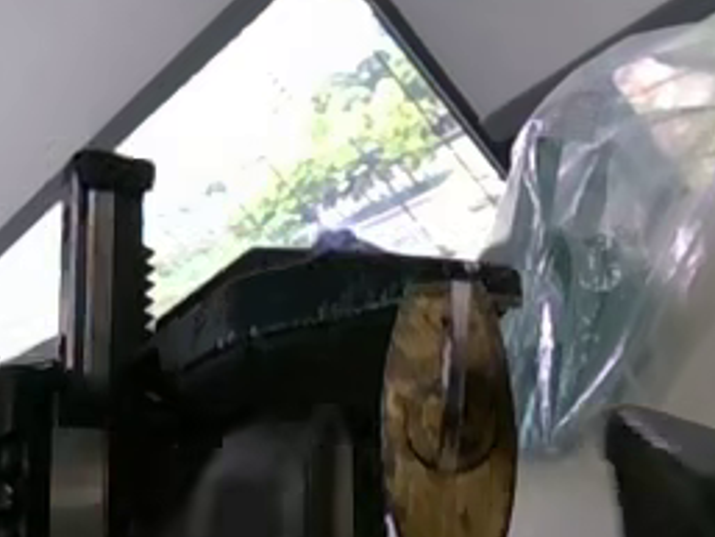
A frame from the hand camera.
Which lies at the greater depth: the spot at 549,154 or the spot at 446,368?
the spot at 549,154
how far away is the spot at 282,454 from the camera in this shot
roughly 3.4 inches
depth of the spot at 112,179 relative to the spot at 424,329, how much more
roughly 2.5 inches
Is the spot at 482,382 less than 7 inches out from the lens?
yes
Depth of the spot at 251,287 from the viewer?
roughly 5.8 inches
